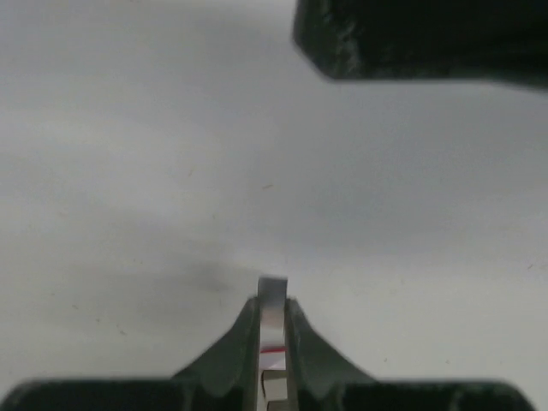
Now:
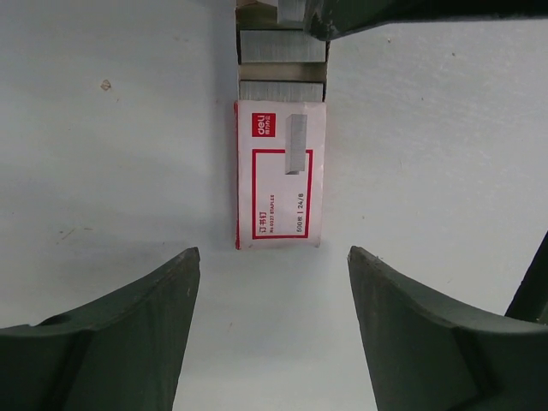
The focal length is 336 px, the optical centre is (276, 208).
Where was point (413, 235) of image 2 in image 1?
out of view
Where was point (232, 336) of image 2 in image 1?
out of view
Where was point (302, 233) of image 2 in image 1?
out of view
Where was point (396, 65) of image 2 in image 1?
[385, 317]
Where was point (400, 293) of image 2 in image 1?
on the gripper
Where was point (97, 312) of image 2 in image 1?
on the gripper
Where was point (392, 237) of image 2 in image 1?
out of view
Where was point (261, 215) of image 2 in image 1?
out of view
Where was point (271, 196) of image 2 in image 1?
out of view
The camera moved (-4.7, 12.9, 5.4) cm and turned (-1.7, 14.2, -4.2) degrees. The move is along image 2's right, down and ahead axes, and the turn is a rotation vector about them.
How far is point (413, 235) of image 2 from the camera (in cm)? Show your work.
Match in image 1: out of view, so can't triangulate
Depth ≈ 18.3 cm
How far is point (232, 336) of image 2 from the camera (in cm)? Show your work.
Match in image 1: out of view, so can't triangulate
Depth ≈ 18.3 cm
